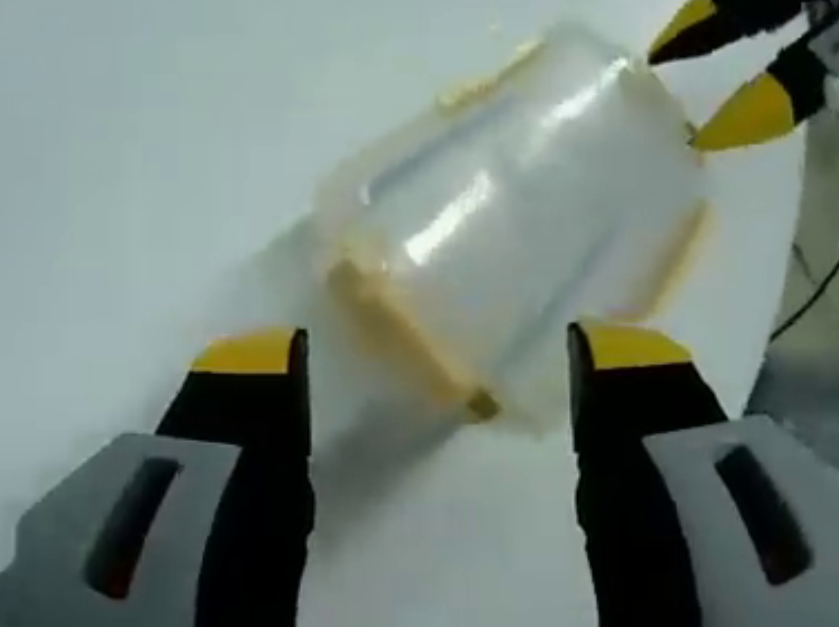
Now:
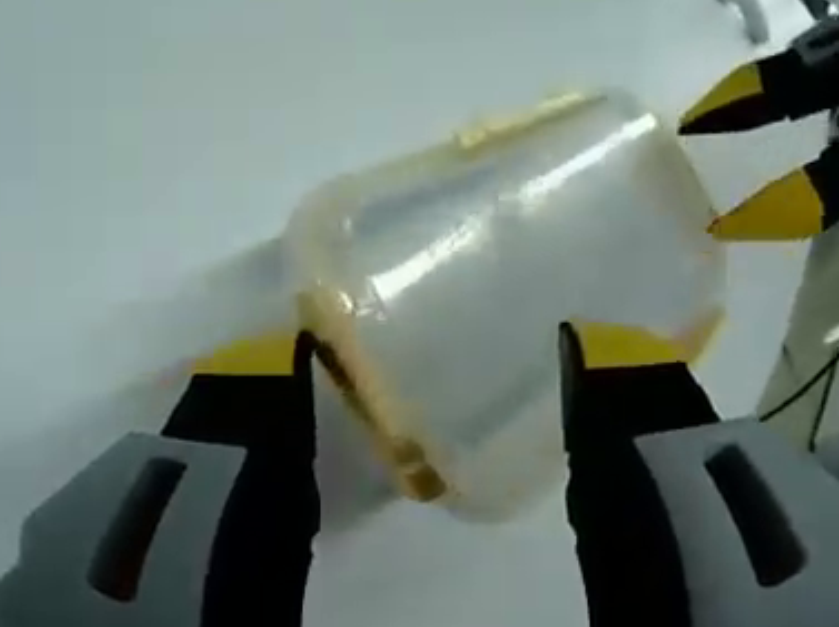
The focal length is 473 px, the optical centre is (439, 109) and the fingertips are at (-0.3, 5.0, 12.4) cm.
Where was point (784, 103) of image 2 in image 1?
[739, 22]
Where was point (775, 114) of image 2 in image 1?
[733, 34]
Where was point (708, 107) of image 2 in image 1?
[670, 36]
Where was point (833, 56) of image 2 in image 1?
out of view
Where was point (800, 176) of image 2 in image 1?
[765, 78]
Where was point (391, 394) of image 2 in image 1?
[433, 336]
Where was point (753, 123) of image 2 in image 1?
[714, 44]
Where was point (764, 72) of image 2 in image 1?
out of view
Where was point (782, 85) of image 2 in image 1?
[733, 6]
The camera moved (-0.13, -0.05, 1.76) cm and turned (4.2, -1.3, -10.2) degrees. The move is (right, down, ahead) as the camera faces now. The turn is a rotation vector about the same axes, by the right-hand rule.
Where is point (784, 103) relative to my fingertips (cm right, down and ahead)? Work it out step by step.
In image 1: (739, 22)
Lens distortion: too large to triangulate
Estimated depth ≈ 17.7 cm
Right of the camera ≈ 16.1 cm
Down from the camera ≈ -0.3 cm
From the fingertips = (right, down, depth) - fingertips = (16.1, -0.3, 17.7) - (-0.3, 5.0, 12.4) = (16.4, -5.3, 5.3) cm
Would the fingertips close on that exact spot? no
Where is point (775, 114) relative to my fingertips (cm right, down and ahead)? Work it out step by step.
In image 1: (733, 34)
Lens distortion: too large to triangulate
Estimated depth ≈ 18.3 cm
Right of the camera ≈ 16.0 cm
Down from the camera ≈ 0.2 cm
From the fingertips = (right, down, depth) - fingertips = (16.0, 0.2, 18.3) - (-0.3, 5.0, 12.4) = (16.3, -4.8, 5.9) cm
Would the fingertips close on that exact spot? no
